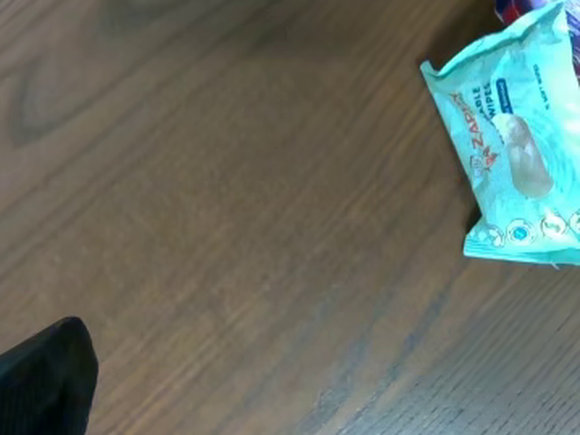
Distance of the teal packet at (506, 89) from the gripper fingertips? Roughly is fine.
Roughly 0.19 meters
